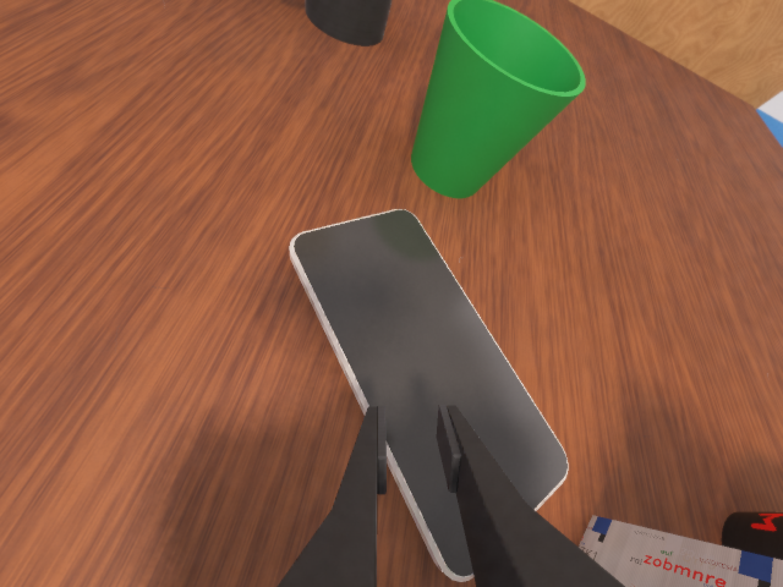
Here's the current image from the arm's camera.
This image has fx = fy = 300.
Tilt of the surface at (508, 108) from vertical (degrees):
8
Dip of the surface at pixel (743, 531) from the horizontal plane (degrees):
81
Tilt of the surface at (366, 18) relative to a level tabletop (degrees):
90
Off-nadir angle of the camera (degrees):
31
